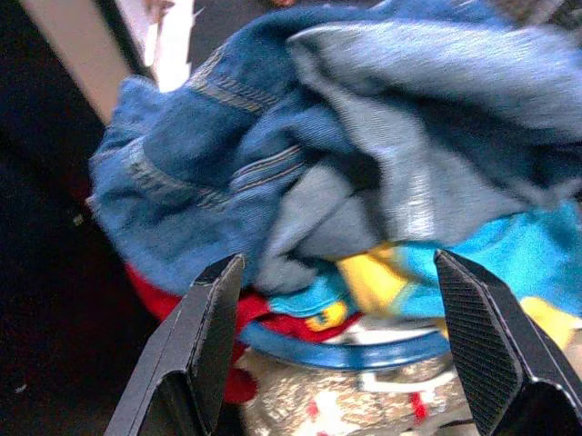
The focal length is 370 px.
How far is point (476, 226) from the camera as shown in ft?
0.534

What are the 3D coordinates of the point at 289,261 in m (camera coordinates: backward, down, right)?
(-0.187, 0.022, -0.003)

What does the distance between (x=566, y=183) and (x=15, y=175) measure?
0.273 m

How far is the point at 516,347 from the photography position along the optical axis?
70 mm

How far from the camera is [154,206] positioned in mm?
183

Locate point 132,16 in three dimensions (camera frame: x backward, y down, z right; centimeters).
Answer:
(-97.8, -53.7, -43.4)

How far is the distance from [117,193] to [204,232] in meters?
0.046

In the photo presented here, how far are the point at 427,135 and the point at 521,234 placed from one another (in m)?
0.069

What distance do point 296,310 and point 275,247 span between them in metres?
0.054

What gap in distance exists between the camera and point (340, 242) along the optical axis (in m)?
0.168

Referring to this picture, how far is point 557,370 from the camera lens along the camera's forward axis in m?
0.066

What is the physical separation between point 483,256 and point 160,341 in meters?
0.146

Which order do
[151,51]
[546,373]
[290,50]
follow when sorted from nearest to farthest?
1. [546,373]
2. [290,50]
3. [151,51]

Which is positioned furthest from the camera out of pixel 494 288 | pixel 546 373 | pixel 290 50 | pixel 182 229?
pixel 182 229

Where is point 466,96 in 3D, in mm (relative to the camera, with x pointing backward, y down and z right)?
(-124, -41, 58)

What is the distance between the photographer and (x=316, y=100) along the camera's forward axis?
15.1 cm

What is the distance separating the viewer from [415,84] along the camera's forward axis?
0.127m

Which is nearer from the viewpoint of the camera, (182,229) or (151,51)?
(182,229)

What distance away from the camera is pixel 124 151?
0.178m

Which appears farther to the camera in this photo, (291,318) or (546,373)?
(291,318)

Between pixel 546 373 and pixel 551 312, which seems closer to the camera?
pixel 546 373

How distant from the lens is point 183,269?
0.187 meters

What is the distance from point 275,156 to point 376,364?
129mm
